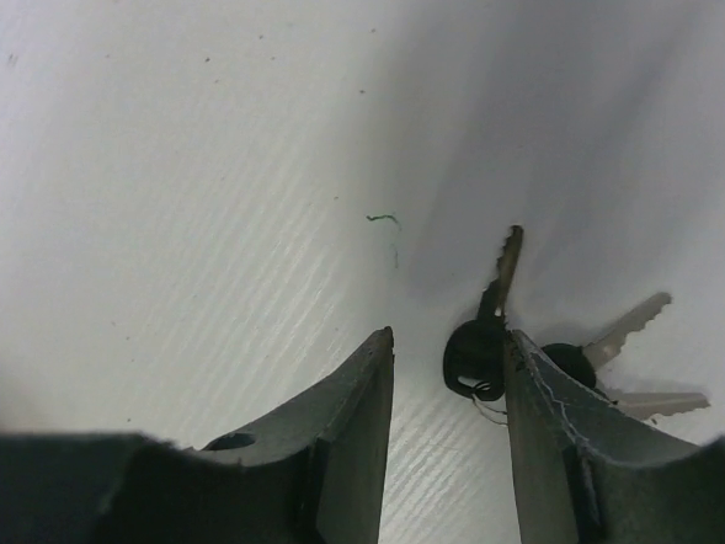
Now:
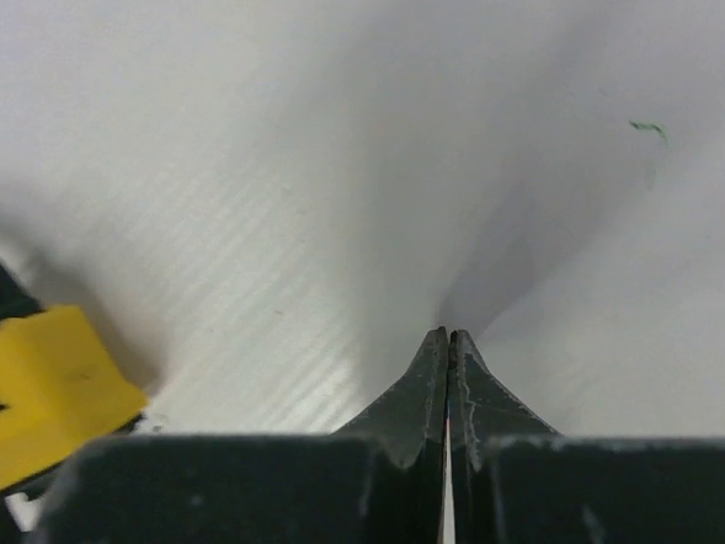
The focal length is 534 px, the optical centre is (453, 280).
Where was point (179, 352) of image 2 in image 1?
hidden
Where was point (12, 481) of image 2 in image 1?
out of view
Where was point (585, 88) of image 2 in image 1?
[319, 197]
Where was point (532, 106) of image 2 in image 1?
[280, 221]
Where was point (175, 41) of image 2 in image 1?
[12, 227]
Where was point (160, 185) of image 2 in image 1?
[23, 334]
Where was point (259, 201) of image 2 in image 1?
[94, 334]
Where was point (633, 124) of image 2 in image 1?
[368, 218]
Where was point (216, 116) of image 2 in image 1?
[50, 276]
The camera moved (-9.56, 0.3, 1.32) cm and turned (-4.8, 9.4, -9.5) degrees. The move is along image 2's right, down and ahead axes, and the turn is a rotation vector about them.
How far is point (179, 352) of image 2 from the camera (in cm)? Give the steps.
In image 1: hidden, so can't triangulate
Depth: about 15.0 cm
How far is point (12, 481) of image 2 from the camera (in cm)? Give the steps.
In image 1: out of view, so can't triangulate
Depth: about 12.5 cm
